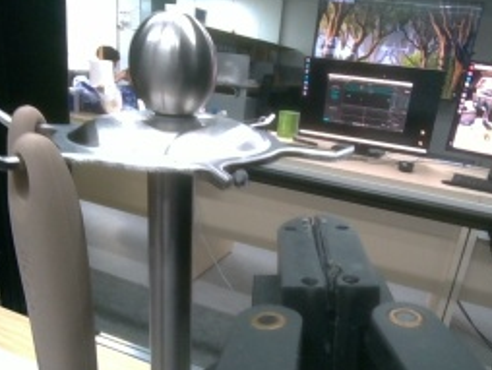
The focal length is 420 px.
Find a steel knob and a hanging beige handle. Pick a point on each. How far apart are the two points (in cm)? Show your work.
Steel knob: pixel (173, 62), depth ≈ 14.2 cm
Hanging beige handle: pixel (51, 272), depth ≈ 12.6 cm
Difference across the image ≈ 7.7 cm
Depth difference = 14.2 − 12.6 = 1.6 cm
Distance = √(difference across the image² + depth difference²) = √(7.7² + 1.6²) = 7.9 cm
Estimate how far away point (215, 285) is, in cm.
208.9
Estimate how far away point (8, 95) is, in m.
1.336
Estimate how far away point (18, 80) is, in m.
1.314
